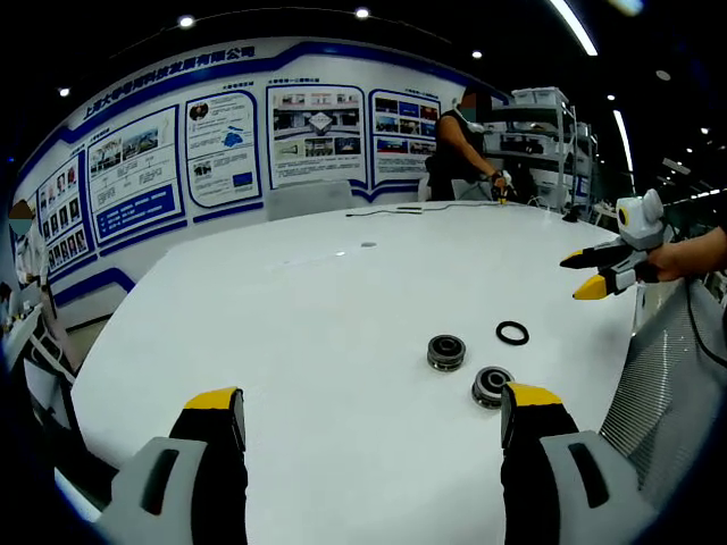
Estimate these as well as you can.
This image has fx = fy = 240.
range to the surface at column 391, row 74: 189 cm
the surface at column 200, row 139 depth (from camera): 141 cm
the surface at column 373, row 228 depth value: 78 cm
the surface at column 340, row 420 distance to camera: 18 cm
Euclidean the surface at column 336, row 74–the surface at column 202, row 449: 261 cm
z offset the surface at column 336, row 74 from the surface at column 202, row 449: 163 cm
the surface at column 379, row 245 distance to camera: 62 cm
